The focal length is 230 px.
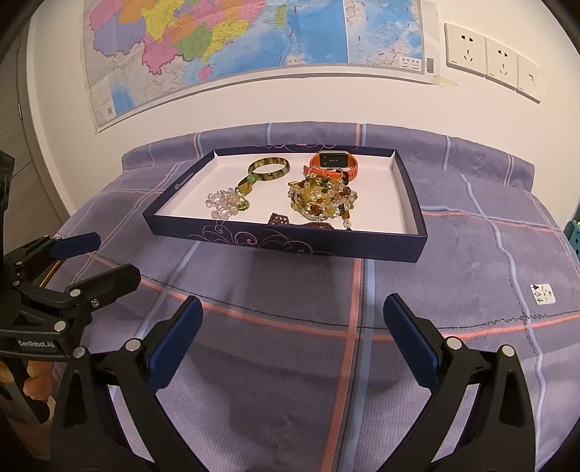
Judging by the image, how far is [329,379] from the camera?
0.118 meters

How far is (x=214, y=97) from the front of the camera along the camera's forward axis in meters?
0.383

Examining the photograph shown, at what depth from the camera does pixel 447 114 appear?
0.287 metres

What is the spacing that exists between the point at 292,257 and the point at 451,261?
0.494ft

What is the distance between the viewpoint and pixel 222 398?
4.42 inches

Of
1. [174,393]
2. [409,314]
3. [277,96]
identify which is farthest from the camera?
[277,96]

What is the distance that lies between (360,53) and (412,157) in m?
0.205

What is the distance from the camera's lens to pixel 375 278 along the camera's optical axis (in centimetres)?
17.0

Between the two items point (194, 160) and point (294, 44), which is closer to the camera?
point (294, 44)

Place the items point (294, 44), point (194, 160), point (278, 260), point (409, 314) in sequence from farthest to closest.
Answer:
point (194, 160) > point (294, 44) > point (278, 260) > point (409, 314)

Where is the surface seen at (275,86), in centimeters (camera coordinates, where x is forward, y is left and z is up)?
(34.8, 2.7, 27.4)

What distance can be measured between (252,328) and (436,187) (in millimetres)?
283

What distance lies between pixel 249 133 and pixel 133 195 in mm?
254

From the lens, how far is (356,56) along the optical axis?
275 millimetres

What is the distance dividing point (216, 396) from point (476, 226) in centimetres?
29.9

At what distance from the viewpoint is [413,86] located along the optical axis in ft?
0.920

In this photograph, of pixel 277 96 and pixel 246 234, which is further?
pixel 277 96

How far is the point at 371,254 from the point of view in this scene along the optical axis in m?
0.180

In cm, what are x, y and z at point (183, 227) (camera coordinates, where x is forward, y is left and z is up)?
(22.1, 11.4, 0.9)

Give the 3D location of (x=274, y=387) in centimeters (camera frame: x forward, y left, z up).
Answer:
(11.7, 1.0, -9.5)

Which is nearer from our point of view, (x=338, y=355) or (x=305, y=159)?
(x=338, y=355)

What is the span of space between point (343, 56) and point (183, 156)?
39.9 cm

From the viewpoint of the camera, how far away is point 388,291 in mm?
159
